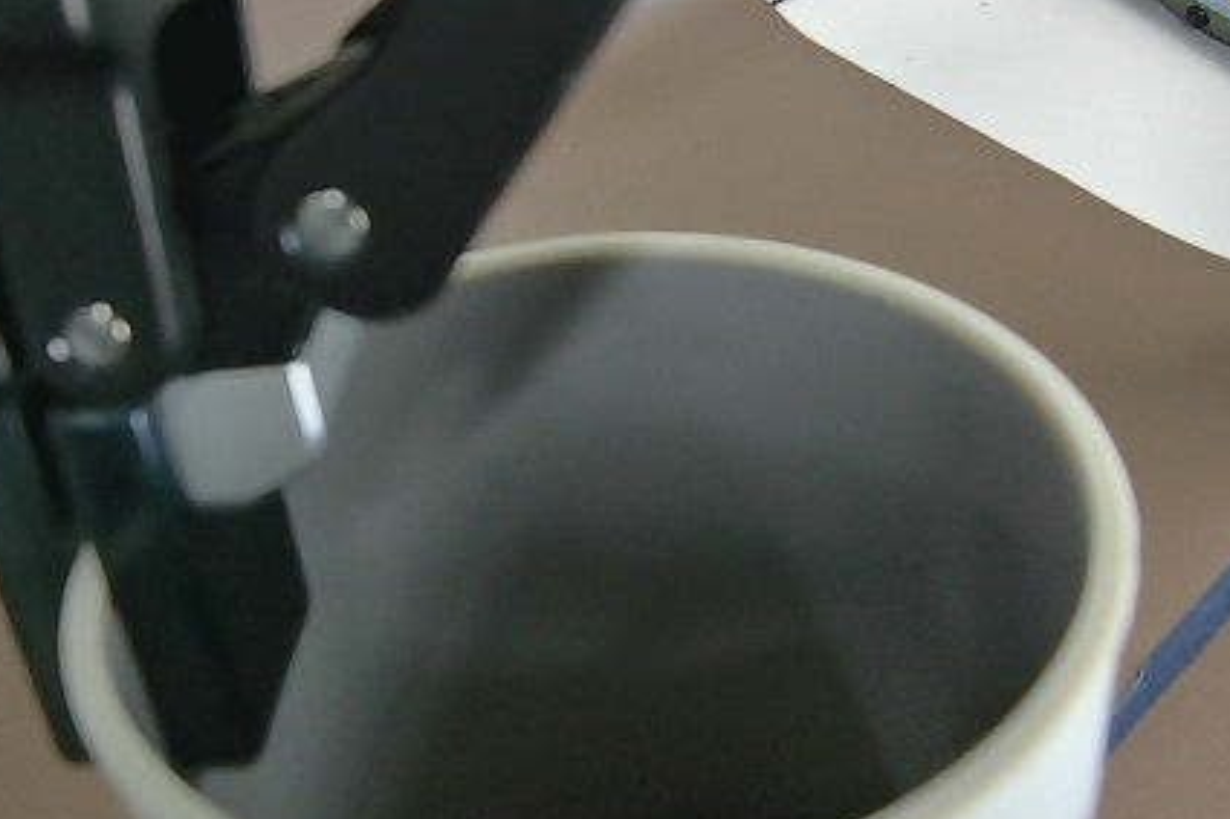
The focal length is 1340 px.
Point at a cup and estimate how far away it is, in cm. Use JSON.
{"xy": [722, 554], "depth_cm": 16.6}
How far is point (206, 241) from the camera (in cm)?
10.2
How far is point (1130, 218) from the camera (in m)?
0.586
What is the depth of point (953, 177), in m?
0.606
